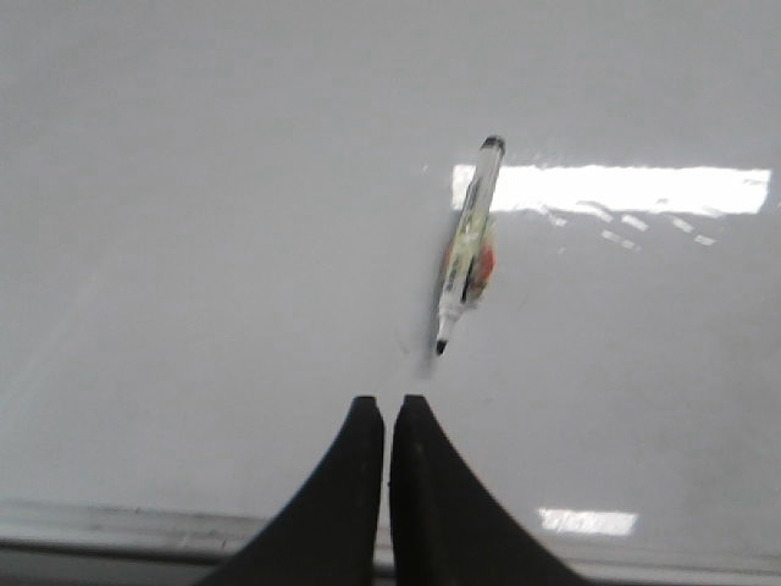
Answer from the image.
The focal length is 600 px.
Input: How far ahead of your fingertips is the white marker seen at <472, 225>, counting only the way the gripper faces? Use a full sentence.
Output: Only counting the approach direction, the white marker seen at <472, 225> is forward of the fingertip plane by 251 mm.
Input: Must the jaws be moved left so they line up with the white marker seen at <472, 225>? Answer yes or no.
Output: No
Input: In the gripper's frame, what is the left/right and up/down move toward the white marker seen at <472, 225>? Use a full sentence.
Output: The in-plane displacement from the gripper axis to the white marker seen at <472, 225> amounts to 53 mm right and 31 mm down.
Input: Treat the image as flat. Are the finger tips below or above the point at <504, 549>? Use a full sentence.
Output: In the image, the finger tips are above the point at <504, 549>.
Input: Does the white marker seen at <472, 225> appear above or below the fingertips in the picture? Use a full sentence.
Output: The white marker seen at <472, 225> appears above the fingertips in the picture.
